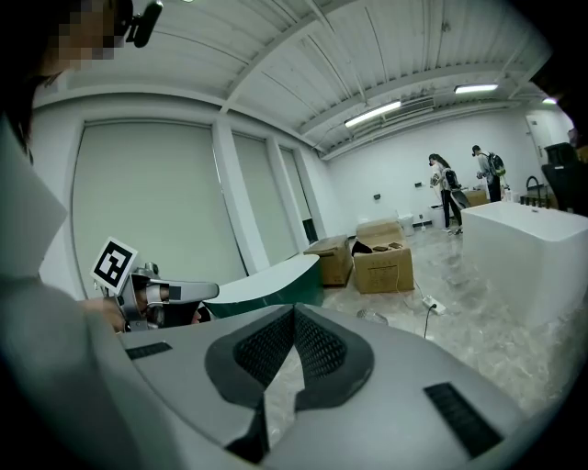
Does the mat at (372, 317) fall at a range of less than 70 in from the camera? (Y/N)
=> Y
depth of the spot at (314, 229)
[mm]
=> Looks like 3051 mm.
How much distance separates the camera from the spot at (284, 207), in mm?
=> Its depth is about 2303 mm.
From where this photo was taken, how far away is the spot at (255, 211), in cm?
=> It's 182.6 cm away.
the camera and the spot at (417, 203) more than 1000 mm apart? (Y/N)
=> Y
